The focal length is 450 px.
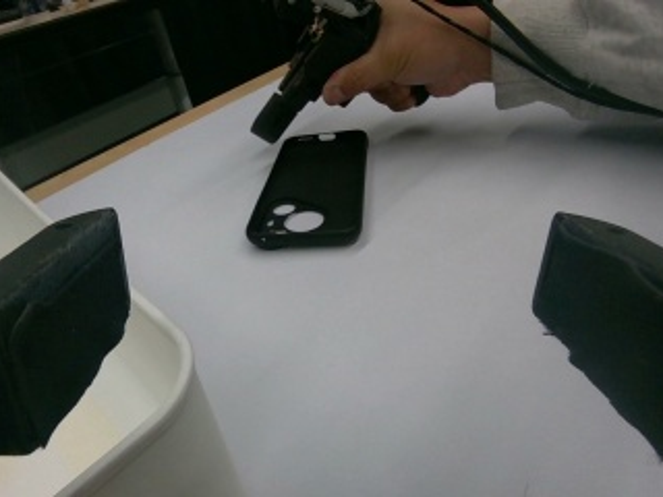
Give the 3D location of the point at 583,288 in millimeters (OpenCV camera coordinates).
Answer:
(44, 7, 82)

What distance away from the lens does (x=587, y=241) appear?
81 mm

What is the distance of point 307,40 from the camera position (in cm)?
35.9

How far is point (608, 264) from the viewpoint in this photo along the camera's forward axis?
0.076m

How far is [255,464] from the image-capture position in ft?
0.607

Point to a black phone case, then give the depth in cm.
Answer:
[311, 187], 35.9 cm

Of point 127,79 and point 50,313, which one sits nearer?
point 50,313

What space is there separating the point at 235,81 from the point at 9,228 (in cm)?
240.8

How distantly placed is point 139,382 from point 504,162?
298mm

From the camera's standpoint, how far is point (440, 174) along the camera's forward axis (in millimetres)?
353

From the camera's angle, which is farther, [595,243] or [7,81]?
[7,81]

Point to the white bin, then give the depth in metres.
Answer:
(173, 346), 0.129 metres

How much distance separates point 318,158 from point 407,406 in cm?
25.1

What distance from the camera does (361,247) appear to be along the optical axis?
29.3 centimetres

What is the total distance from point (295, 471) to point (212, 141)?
1.230ft

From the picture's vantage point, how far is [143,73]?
6.571 ft

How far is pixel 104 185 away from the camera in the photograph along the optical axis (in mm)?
426

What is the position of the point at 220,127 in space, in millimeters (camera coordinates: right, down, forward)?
(-127, -138, 504)

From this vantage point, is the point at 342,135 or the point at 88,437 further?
the point at 342,135
